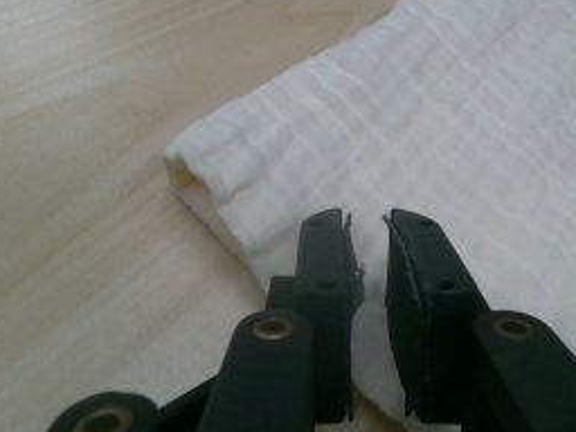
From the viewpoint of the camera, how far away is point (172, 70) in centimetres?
14.9

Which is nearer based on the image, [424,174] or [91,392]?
[91,392]

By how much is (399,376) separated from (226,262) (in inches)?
1.72

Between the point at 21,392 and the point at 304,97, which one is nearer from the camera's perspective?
the point at 21,392

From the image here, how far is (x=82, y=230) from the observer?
0.384 ft

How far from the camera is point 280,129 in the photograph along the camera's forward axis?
0.400 ft

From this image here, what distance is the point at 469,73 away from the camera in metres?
0.16

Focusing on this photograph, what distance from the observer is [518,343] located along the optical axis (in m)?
0.06

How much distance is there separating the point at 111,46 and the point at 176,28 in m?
0.02

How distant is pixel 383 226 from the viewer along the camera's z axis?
0.11 metres

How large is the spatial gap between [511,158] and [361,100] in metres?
0.05

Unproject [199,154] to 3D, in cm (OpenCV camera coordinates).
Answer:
(-1.9, -1.3, 10.8)

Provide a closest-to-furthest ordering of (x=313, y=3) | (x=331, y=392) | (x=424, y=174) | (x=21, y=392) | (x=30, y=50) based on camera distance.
1. (x=331, y=392)
2. (x=21, y=392)
3. (x=424, y=174)
4. (x=30, y=50)
5. (x=313, y=3)

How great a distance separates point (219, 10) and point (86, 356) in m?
0.12

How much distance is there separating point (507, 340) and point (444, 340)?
0.034 feet

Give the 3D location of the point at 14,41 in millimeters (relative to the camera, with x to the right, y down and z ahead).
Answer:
(-79, -51, 147)

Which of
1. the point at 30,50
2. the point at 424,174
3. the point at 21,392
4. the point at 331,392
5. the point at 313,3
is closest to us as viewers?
the point at 331,392

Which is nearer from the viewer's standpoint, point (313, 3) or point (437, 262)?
point (437, 262)

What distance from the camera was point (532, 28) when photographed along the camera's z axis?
0.18 metres

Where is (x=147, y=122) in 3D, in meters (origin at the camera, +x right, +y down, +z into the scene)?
(-0.038, -0.026, 0.137)

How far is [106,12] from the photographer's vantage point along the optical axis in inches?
6.27

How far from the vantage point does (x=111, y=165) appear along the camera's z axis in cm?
12.8
